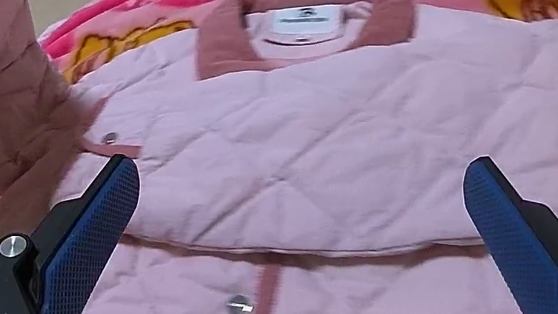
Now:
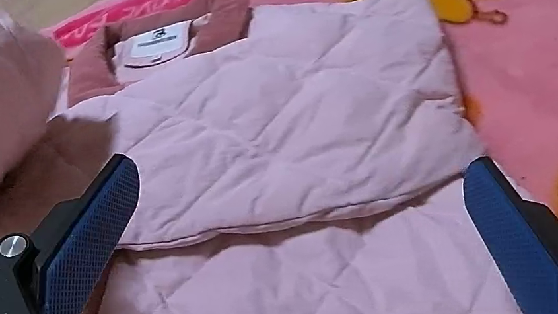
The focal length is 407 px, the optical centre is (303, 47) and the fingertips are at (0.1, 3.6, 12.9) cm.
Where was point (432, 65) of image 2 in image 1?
out of view
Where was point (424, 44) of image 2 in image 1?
out of view
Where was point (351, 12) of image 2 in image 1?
[536, 33]
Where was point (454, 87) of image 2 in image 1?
out of view
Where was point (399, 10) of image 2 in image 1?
out of view
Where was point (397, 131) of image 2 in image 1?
out of view
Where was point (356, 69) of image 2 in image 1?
[557, 92]
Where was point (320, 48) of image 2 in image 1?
[518, 64]
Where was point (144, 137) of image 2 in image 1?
[333, 130]
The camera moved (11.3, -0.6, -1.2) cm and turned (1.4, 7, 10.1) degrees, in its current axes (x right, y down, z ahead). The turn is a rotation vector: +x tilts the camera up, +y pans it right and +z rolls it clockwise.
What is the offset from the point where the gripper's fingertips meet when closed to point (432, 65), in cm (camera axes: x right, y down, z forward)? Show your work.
In image 1: out of view, so can't triangulate
Estimated depth: about 26.8 cm
Right of the camera: about 8.9 cm
Down from the camera: about 1.2 cm
From the fingertips = (right, down, depth) - fingertips = (8.9, 1.2, 26.8) - (0.1, 3.6, 12.9) = (8.8, -2.4, 13.9) cm
Would the fingertips close on that exact spot? no
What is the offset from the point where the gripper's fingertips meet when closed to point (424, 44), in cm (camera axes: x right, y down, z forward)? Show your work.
In image 1: out of view, so can't triangulate
Estimated depth: about 28.2 cm
Right of the camera: about 8.7 cm
Down from the camera: about -0.2 cm
From the fingertips = (right, down, depth) - fingertips = (8.7, -0.2, 28.2) - (0.1, 3.6, 12.9) = (8.6, -3.8, 15.3) cm
Would the fingertips close on that exact spot? no
